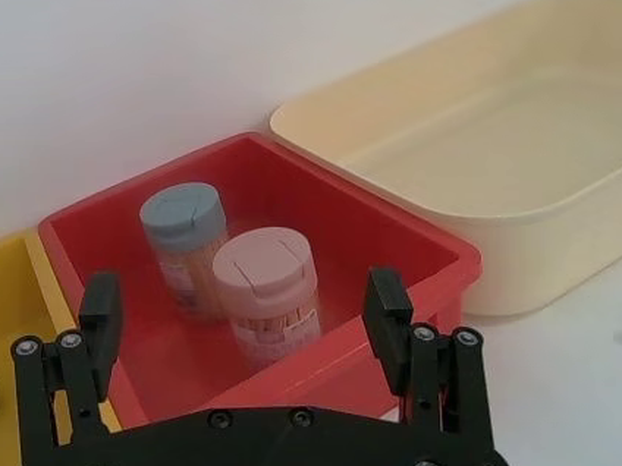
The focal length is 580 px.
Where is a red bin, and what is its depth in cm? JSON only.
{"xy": [436, 263], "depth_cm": 26.8}
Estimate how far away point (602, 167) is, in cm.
41.7
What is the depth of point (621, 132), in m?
0.445
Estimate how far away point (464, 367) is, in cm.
14.2
